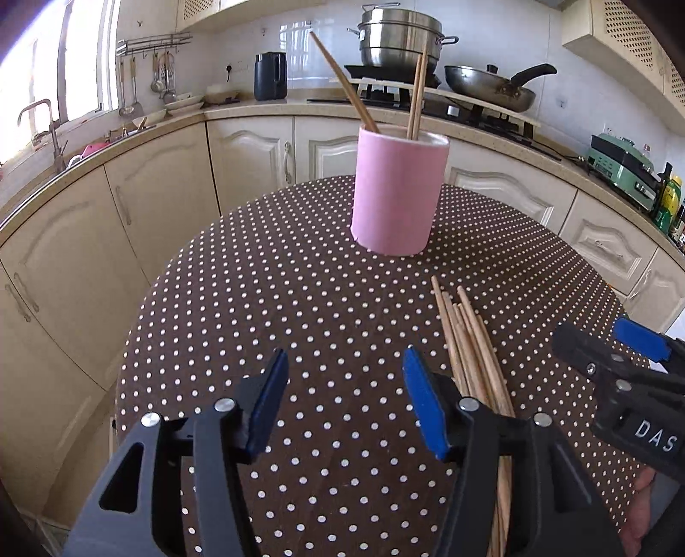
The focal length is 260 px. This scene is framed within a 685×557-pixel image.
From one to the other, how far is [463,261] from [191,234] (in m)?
1.010

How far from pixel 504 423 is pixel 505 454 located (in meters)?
0.011

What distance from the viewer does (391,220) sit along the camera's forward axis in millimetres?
221

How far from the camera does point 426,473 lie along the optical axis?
11.1 centimetres

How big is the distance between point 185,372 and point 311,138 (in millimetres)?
720

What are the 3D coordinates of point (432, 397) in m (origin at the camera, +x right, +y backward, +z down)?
(0.031, -0.083, 0.039)

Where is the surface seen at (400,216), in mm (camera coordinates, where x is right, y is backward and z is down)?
(48, -217, -60)

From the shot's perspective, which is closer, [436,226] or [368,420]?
[368,420]

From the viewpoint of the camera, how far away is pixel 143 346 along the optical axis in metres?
0.152

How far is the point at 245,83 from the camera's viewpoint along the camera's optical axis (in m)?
1.106

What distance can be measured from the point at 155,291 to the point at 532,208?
77.8cm

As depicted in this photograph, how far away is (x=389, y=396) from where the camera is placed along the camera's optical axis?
0.479 feet

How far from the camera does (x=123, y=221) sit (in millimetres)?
591

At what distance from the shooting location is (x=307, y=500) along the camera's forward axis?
0.099 meters

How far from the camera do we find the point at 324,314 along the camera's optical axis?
0.190 m

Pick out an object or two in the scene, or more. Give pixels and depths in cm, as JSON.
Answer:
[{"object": "table", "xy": [256, 300], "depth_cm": 19.5}]

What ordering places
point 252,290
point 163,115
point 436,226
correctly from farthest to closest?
point 163,115 → point 436,226 → point 252,290

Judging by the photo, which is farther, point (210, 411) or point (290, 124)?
point (290, 124)
